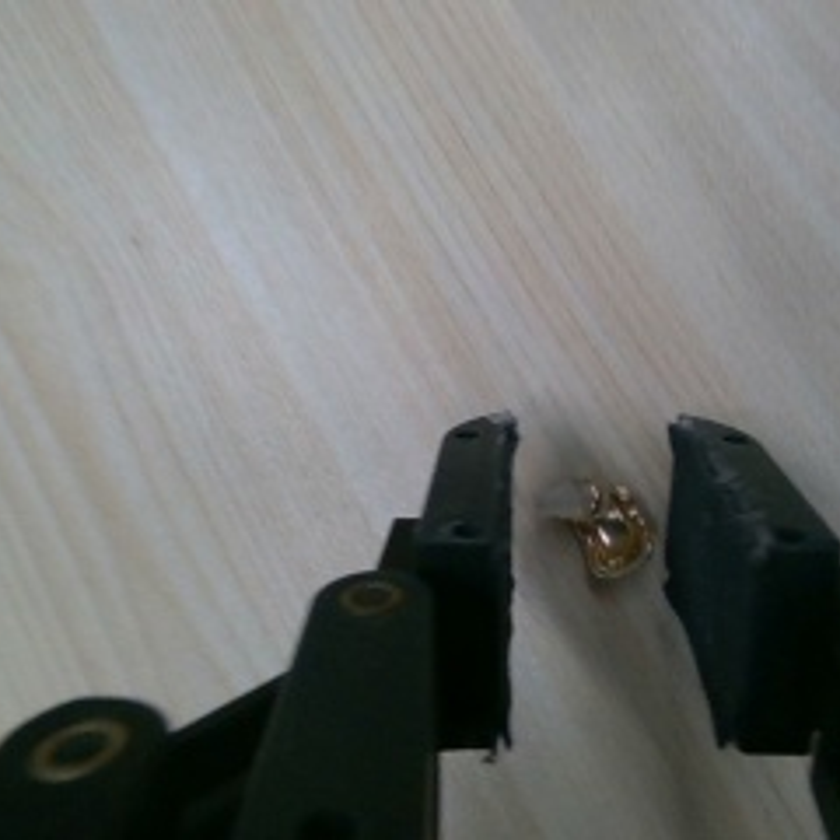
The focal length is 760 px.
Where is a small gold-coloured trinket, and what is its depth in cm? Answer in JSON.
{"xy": [610, 530], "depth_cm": 11.3}
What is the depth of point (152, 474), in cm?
12.6
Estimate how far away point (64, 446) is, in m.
0.128
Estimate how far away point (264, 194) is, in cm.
12.5
